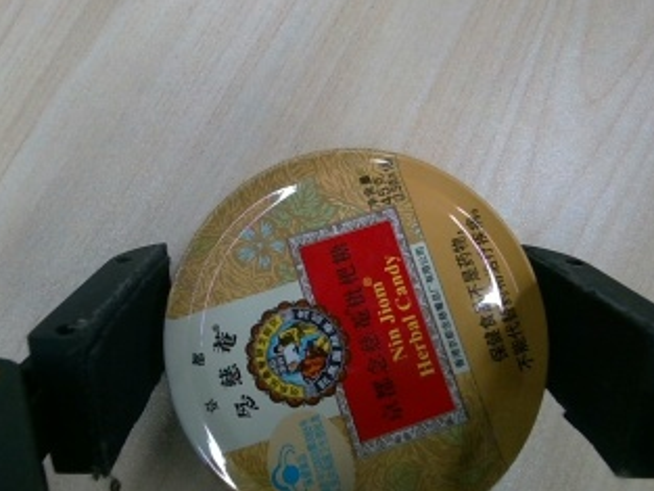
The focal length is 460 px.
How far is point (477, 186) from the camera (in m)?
0.113
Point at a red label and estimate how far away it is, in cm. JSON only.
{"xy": [398, 393], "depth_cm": 8.1}
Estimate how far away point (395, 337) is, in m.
0.083
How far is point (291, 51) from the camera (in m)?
0.116
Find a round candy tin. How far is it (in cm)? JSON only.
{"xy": [358, 329], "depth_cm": 8.2}
